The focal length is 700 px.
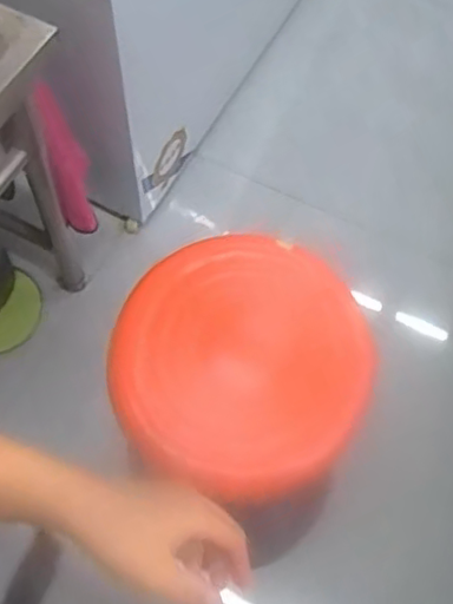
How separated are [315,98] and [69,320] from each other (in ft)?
2.71

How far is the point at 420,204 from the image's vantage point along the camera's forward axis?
5.633ft

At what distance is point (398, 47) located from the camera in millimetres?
1917

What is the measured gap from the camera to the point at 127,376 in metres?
0.89

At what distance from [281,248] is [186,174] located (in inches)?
28.97

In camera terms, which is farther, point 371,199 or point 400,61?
point 400,61

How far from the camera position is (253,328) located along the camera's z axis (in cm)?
91.4

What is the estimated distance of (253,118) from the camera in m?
1.69

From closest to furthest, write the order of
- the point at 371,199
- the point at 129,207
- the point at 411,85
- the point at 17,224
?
the point at 17,224
the point at 129,207
the point at 371,199
the point at 411,85

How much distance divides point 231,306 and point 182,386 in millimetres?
112

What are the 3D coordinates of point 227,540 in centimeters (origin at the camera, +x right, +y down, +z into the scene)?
(0.2, 15.6, 53.0)

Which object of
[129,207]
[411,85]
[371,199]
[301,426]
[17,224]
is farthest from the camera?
[411,85]

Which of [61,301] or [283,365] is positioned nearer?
[283,365]

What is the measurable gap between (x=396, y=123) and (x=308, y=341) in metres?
1.11

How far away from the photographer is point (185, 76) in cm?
142.8

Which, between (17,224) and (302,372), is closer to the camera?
(302,372)

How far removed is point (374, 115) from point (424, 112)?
14.6 centimetres

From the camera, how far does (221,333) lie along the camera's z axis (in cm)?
91.3

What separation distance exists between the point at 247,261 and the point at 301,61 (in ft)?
3.53

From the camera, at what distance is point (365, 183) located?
67.60 inches

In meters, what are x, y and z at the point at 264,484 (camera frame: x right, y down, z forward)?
(0.047, 0.203, 0.886)

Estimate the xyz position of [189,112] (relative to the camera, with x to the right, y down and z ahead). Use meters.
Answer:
(-0.084, -0.423, 1.530)

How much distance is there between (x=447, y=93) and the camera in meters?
1.88
